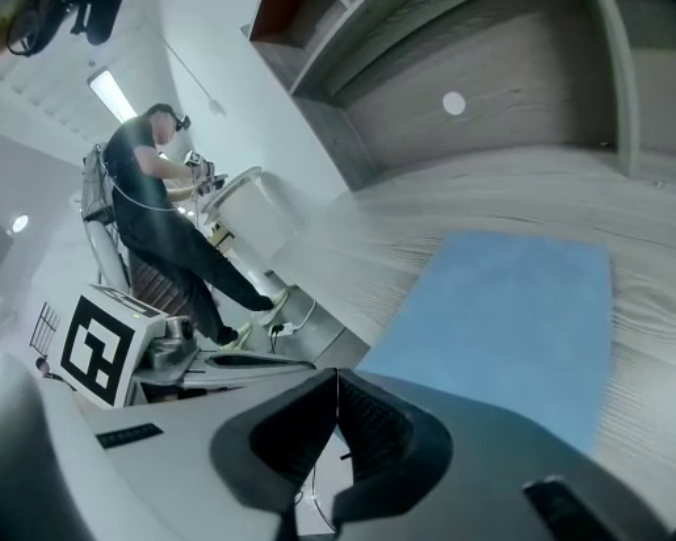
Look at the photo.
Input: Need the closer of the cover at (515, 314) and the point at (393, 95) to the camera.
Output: The cover at (515, 314)
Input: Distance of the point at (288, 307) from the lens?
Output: 130 cm
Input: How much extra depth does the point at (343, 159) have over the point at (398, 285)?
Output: 33 cm
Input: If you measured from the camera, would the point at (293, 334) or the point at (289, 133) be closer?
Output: The point at (289, 133)
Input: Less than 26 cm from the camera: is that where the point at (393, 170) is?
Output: Nope
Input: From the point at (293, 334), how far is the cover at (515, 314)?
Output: 107 cm
